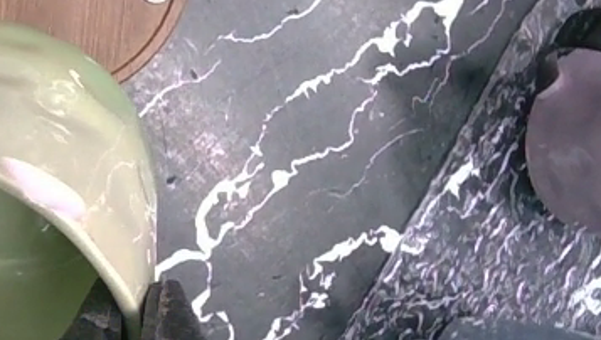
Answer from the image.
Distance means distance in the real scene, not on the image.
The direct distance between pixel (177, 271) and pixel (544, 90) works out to 15.9 cm.
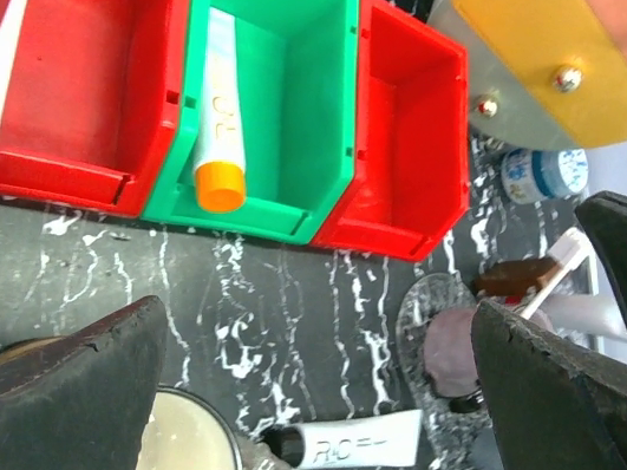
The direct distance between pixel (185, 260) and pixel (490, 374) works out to 25.4 cm.
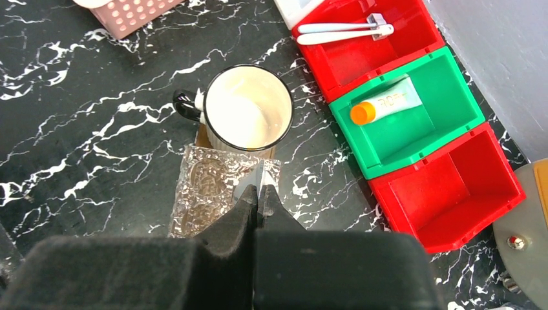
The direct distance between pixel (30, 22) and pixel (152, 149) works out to 22.1 cm.
